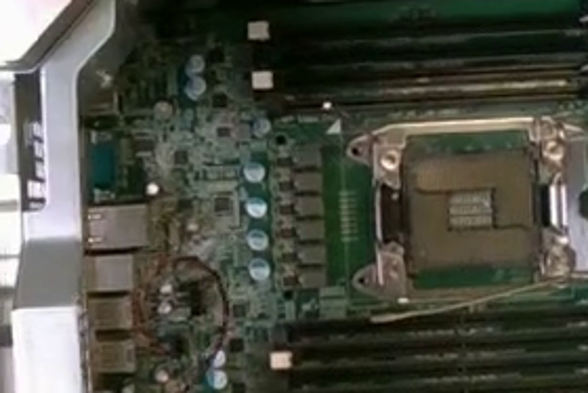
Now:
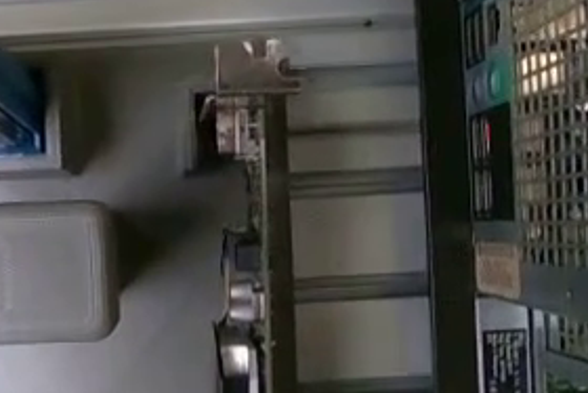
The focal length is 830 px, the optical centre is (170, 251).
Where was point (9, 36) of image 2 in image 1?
out of view
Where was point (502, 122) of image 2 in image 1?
hidden
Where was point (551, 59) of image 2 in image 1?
hidden
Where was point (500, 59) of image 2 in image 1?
hidden
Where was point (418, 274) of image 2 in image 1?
out of view
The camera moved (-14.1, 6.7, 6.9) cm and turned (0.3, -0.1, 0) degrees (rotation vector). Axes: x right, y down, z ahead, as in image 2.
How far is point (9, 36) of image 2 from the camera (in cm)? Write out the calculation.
Match in image 1: out of view, so can't triangulate
Depth by eye ≈ 31.4 cm
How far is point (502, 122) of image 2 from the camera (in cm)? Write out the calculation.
Match in image 1: hidden, so can't triangulate
Depth by eye ≈ 26.1 cm
